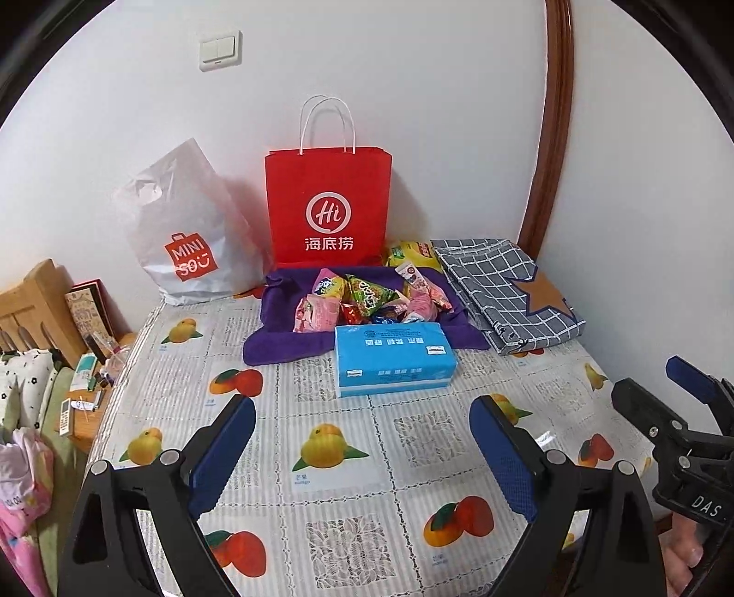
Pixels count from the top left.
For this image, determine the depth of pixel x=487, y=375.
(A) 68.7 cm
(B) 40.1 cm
(B) 40.1 cm
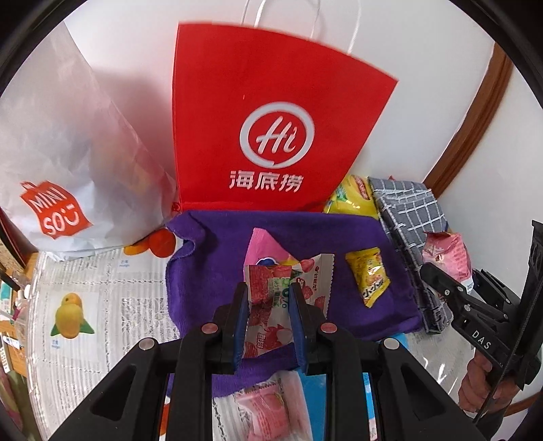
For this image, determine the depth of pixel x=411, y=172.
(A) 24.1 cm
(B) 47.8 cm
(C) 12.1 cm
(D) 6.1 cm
(B) 47.8 cm
